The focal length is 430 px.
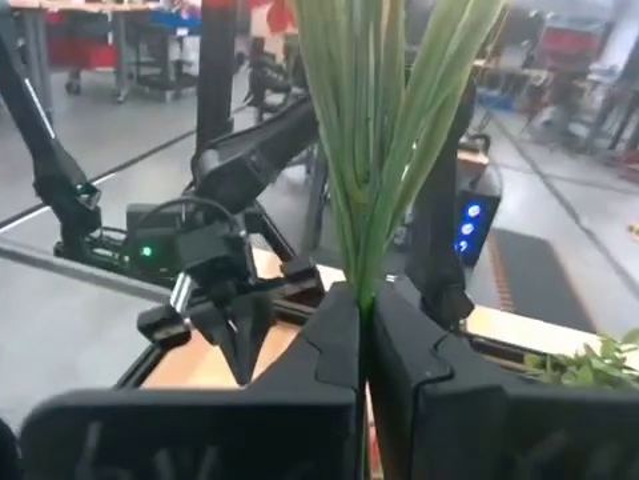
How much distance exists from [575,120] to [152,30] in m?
4.227

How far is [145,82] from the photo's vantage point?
406.7cm

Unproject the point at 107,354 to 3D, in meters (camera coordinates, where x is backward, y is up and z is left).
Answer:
(-1.519, -0.408, 0.761)

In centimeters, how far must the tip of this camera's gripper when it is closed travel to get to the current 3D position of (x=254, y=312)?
29.6

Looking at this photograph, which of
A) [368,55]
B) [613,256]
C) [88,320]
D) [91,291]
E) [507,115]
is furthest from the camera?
[507,115]

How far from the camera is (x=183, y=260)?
388 millimetres

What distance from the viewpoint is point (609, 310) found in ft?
7.775

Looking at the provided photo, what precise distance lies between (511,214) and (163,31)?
3.461 m

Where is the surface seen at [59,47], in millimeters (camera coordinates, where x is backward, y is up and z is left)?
(-3437, 1577, 2135)

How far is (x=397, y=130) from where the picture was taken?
0.331 feet

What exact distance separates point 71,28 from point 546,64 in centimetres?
432.2

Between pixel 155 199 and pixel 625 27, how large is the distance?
4430mm

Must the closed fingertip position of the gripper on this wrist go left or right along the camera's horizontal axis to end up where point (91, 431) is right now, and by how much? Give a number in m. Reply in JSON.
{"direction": "left", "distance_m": 0.025}

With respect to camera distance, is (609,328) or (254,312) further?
(609,328)

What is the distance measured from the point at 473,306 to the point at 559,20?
456.5 cm

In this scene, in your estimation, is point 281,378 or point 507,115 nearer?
point 281,378

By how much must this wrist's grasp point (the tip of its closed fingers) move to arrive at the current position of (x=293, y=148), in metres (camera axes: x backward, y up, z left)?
(-0.331, 0.111, 0.034)

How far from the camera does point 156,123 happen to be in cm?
371.3

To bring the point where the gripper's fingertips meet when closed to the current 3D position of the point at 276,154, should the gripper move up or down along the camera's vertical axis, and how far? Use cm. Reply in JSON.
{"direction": "up", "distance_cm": 10.5}

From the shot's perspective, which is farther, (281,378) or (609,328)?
(609,328)

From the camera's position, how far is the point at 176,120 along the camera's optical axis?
3.841 m

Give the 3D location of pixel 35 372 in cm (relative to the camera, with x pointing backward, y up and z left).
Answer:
(-140.2, -44.2, 94.7)

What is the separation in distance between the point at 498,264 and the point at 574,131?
271.6 cm

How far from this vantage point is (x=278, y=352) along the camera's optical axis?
614mm

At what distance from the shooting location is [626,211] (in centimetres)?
369.4

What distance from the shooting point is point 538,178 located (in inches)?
163.35

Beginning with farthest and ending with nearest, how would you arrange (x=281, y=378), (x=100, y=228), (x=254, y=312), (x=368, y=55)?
(x=100, y=228)
(x=254, y=312)
(x=368, y=55)
(x=281, y=378)
